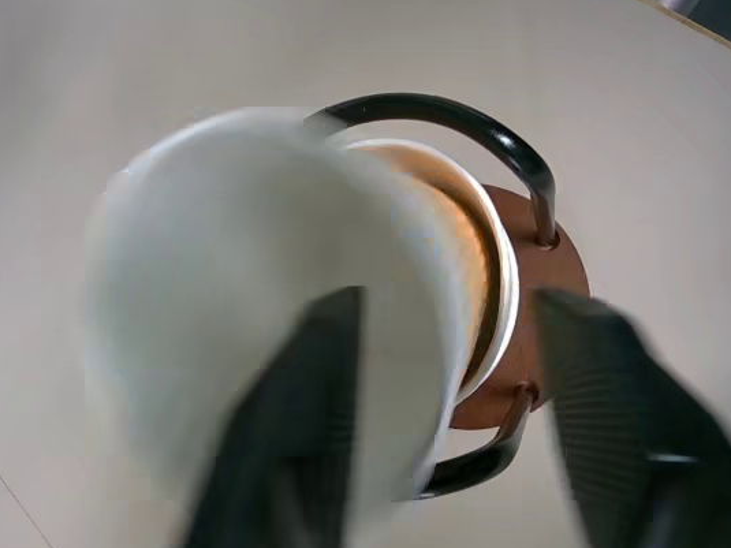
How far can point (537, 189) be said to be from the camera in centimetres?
14.2

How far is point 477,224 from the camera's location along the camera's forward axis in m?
0.154

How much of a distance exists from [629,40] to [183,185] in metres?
0.196

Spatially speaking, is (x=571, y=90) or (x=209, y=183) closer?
(x=209, y=183)

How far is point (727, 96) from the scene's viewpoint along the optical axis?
0.205 meters

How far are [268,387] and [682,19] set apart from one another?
230 millimetres

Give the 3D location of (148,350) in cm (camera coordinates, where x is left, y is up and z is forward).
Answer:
(4.9, -1.7, 12.4)

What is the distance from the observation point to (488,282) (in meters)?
0.147

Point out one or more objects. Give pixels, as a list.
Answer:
- nested cup (478, 275)

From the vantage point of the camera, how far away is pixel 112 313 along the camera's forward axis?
121 mm

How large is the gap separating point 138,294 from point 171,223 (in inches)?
0.70

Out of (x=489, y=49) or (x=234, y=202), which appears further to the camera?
(x=489, y=49)

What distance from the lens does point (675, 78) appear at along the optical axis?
211 mm

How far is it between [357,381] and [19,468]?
325mm

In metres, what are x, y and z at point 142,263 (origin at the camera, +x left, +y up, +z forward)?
(0.050, 0.002, 0.122)

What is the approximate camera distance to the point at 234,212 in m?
0.124

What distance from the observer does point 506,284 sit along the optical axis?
0.146 m

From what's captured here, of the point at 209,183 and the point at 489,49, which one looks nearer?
the point at 209,183
